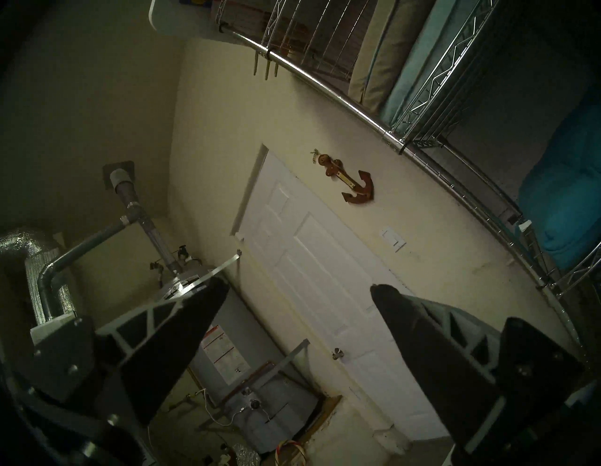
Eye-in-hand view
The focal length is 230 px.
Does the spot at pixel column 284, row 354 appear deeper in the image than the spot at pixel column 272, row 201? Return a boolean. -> True
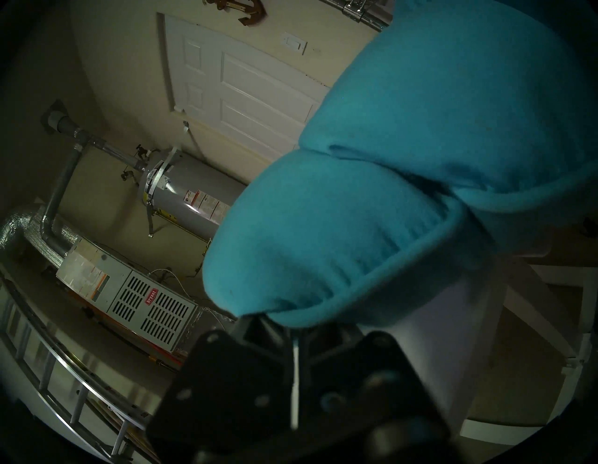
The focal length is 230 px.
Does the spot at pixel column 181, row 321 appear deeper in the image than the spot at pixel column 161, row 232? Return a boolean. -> False
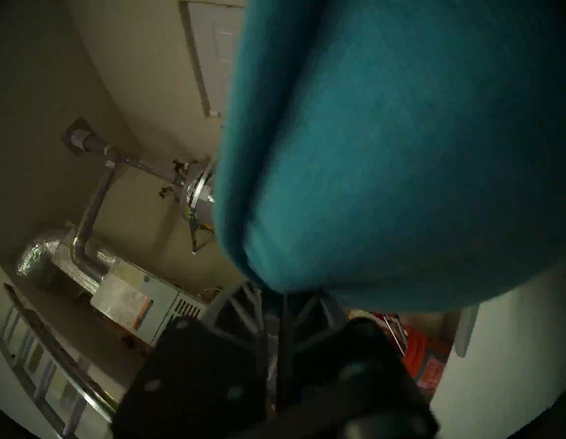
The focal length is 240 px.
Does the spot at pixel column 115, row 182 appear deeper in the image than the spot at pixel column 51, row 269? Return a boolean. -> True
